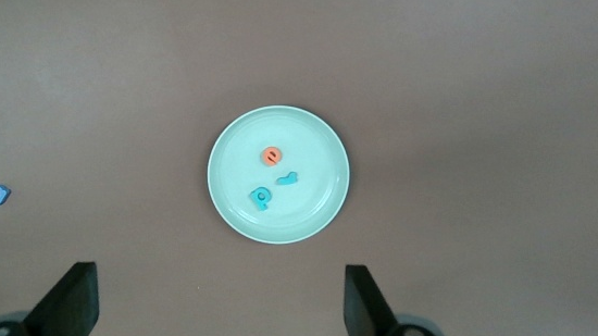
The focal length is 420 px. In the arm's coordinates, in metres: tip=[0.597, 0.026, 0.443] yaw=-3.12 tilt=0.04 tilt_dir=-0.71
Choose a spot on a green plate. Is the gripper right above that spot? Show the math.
Green plate: pixel (321, 141)
Where the gripper would land: (251, 135)
Error right in the image ≈ 0.098 m
Error up in the image ≈ -0.008 m
Image right, in the arm's axes = (cos(yaw), sin(yaw)) = (cos(-3.12), sin(-3.12)) = (-1.000, -0.022)
Image up, in the arm's axes = (-sin(yaw), cos(yaw)) = (0.022, -1.000)
Move = error right * image right + error up * image up = 0.098 * (-1.000, -0.022) + (-0.008) * (0.022, -1.000) = (-0.098, 0.006) m
Target = tip + move = (0.597, 0.026) + (-0.098, 0.006) = (0.499, 0.032) m
Distance to move = sqrt((-0.098)^2 + 0.006^2) = 0.098 m
Lined up (within 0.02 m)? 0.098 >= 0.02, so no
